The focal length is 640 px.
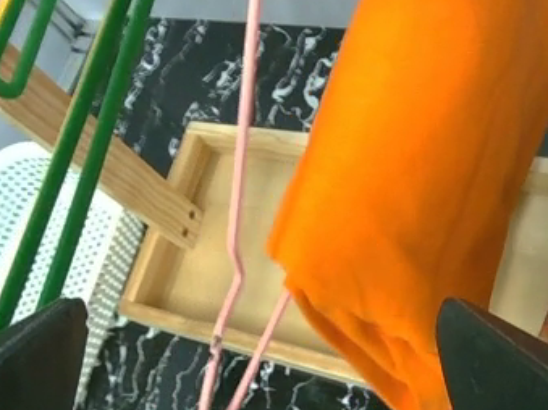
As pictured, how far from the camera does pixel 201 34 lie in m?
0.869

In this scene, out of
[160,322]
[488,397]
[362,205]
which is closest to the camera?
[488,397]

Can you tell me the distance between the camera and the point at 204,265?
27.98 inches

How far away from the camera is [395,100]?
30.6 cm

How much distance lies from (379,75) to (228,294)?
419 millimetres

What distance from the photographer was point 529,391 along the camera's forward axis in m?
0.096

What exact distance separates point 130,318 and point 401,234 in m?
0.439

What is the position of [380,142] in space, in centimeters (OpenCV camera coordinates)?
(5.1, -2.9, 30.4)

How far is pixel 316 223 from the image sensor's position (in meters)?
0.297

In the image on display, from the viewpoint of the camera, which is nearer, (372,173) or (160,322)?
(372,173)

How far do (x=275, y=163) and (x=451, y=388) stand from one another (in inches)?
23.78

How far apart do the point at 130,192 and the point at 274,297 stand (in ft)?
0.606

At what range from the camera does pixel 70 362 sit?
133 millimetres

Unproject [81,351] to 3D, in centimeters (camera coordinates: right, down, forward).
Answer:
(-4.4, 3.3, 14.2)

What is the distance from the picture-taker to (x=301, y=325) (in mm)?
642

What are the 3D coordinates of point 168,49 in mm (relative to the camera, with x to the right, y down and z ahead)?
(-145, -214, 879)

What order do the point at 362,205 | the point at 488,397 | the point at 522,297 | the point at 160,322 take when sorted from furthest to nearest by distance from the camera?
the point at 160,322
the point at 522,297
the point at 362,205
the point at 488,397

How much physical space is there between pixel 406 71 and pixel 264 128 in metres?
0.467

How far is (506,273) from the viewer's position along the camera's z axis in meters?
0.590

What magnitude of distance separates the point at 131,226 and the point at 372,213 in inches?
18.49

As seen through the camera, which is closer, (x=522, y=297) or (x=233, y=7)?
(x=522, y=297)

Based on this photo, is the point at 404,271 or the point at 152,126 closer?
the point at 404,271

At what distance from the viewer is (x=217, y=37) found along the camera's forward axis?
856mm
